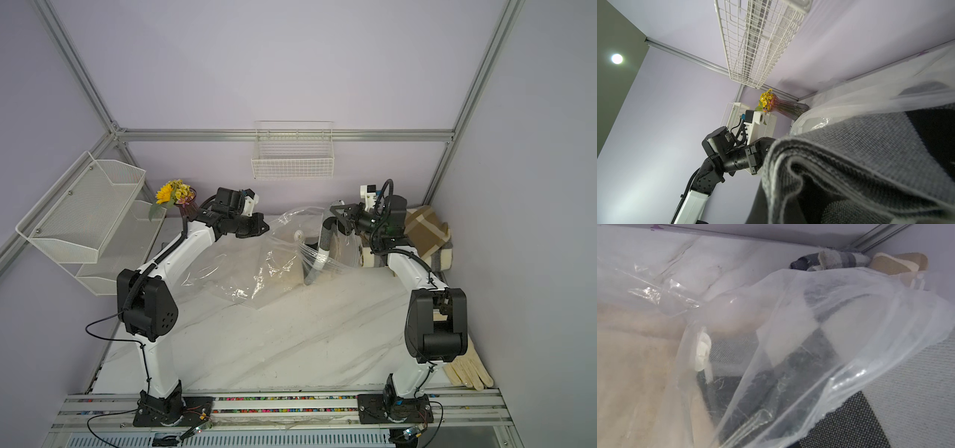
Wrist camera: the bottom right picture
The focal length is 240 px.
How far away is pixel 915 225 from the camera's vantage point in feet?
2.194

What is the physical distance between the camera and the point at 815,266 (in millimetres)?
430

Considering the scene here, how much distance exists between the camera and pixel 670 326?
293 mm

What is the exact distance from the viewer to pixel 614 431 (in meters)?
0.212

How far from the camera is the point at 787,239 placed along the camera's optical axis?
20.80 inches

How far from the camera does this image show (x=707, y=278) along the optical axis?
355 millimetres

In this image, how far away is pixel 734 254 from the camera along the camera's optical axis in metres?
0.406

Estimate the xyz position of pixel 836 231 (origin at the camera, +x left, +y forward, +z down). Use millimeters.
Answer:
(-114, 587, -196)

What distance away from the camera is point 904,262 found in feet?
1.777

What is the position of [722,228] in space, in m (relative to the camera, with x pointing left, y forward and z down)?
(0.089, 0.408, -0.160)

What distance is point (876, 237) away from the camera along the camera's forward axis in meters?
0.673

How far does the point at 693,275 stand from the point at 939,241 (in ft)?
1.891

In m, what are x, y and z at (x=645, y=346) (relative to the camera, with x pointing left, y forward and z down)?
(0.152, 0.263, 0.010)
